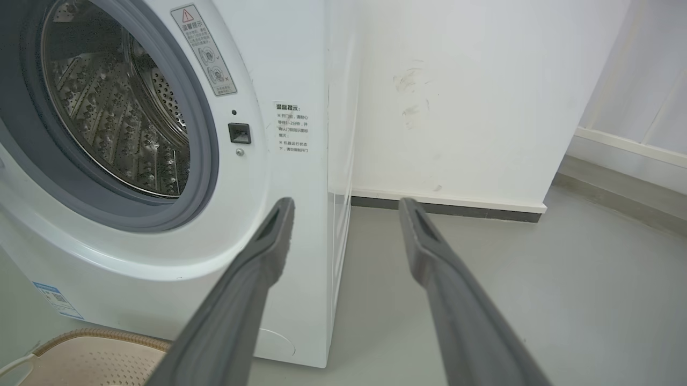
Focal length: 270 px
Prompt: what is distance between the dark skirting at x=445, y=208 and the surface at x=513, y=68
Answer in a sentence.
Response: Measured point to point, the dark skirting at x=445, y=208 and the surface at x=513, y=68 are 49.1 cm apart.

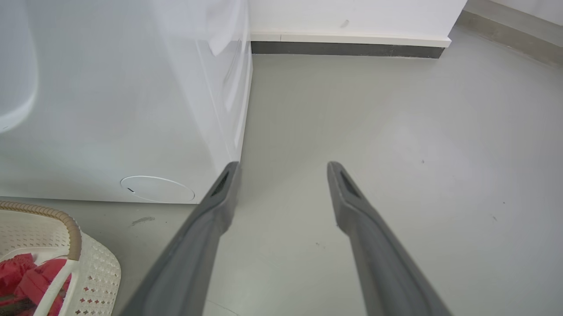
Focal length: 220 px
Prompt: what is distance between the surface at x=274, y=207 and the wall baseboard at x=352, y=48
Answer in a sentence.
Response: Measured point to point, the surface at x=274, y=207 and the wall baseboard at x=352, y=48 are 64.9 cm apart.

